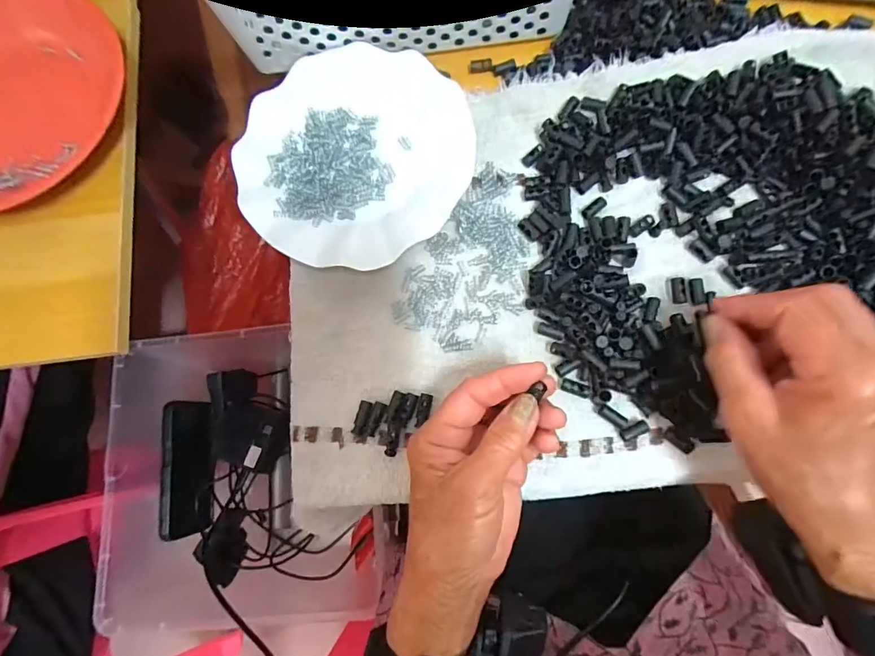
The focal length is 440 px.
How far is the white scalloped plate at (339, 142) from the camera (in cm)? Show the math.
Edge pixels: (231, 156), (476, 156)
Actual size across the line of sight ≈ 19.0 cm
Apparent size = 476 - 231 = 245 px
Distance = focal length × actual size / apparent size = 440 × 19.0 / 245 = 34.1 cm
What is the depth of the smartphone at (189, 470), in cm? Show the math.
Edge pixels: (185, 400), (181, 539)
Actual size across the line of sight ≈ 17.8 cm
Apparent size = √((185 - 181)² + (539 - 400)²) = 139 px
Distance = focal length × actual size / apparent size = 440 × 17.8 / 139 = 56.3 cm
